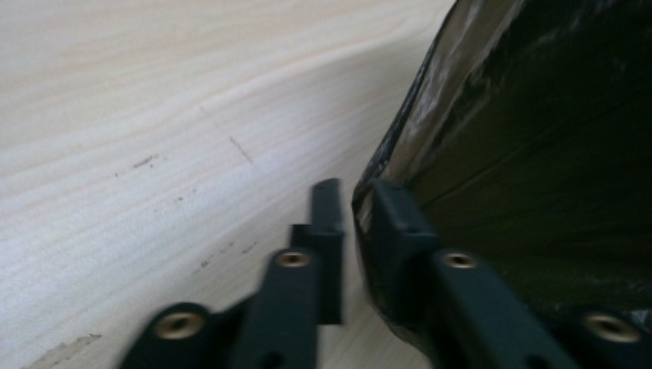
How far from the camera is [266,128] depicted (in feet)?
0.640

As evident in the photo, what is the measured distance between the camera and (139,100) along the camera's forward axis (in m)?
0.177

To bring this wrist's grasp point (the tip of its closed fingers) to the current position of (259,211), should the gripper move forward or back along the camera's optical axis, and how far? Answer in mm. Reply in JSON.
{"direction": "forward", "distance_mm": 53}

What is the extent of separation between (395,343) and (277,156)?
0.112 meters

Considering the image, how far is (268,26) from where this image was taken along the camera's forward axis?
24.5cm

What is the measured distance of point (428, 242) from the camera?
7.7 cm

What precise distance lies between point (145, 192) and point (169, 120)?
45mm

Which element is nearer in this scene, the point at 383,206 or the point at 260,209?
the point at 383,206

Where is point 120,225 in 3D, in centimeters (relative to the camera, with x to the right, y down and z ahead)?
(-8.8, 1.7, 14.2)

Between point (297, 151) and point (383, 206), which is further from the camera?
point (297, 151)

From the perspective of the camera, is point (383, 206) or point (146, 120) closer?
point (383, 206)

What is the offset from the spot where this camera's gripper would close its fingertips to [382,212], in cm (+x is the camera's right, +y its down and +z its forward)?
(0.6, 0.0, -2.2)

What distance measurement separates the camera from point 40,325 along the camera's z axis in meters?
0.117

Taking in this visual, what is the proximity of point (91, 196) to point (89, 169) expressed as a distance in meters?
0.014

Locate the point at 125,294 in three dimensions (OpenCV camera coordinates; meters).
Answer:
(-0.079, 0.043, 0.130)

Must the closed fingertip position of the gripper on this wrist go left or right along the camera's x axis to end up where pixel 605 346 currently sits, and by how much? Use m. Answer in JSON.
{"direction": "right", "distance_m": 0.035}

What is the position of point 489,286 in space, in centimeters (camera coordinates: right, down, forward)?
(3.1, 1.9, 6.2)

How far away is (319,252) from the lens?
3.07 inches

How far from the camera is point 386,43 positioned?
0.283 meters

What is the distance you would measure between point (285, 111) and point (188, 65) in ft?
0.210

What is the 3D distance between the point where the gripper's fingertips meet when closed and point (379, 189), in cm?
1.6

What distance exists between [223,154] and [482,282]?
0.145 meters

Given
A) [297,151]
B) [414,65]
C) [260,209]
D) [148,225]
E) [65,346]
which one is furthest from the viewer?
[414,65]

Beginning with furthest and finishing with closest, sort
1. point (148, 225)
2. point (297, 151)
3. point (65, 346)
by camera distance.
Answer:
1. point (297, 151)
2. point (148, 225)
3. point (65, 346)

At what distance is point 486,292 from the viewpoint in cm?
6.0

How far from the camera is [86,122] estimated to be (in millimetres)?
161
